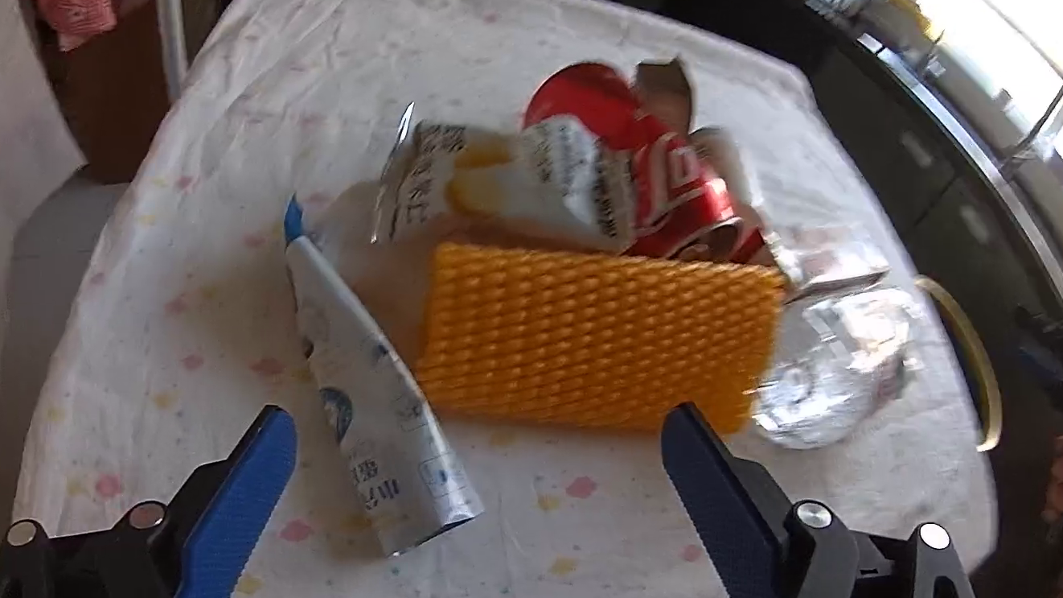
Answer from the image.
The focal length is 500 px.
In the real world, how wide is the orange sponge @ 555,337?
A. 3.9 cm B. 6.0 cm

B

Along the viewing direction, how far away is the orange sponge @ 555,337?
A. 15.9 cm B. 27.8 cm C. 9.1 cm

A

